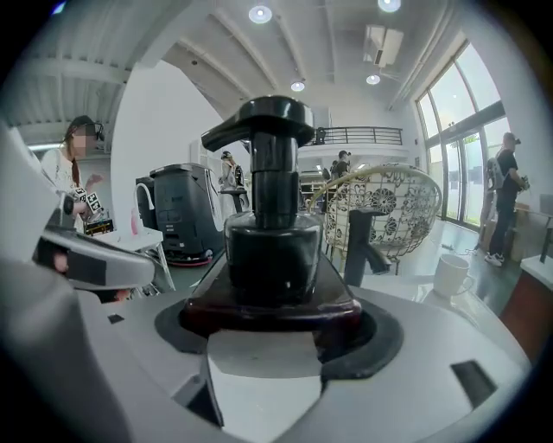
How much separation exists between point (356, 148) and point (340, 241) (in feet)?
19.264

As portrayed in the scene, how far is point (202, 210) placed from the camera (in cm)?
126.1

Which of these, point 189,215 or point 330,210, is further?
point 189,215

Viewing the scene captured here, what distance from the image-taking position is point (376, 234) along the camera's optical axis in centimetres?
35.3

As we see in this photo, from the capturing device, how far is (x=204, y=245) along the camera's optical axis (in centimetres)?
124.4

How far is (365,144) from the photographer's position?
4231 millimetres

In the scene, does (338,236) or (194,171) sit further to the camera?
(194,171)

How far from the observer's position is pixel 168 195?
3.478 feet

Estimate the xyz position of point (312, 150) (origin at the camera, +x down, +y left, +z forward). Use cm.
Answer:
(-293.8, -164.5, 502.9)

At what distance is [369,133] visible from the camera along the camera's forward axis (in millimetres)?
4096

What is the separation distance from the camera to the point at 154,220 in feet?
3.830

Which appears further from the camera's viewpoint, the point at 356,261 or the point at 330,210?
the point at 330,210

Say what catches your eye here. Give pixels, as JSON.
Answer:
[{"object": "dark pump bottle", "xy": [270, 234]}]

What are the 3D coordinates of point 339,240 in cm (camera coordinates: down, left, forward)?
(7.5, -23.6, 43.7)

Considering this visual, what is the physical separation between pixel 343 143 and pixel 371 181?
5.933 m

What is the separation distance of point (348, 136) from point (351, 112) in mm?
1062

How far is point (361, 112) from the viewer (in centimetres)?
388.4

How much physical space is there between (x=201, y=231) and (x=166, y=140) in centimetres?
194.1
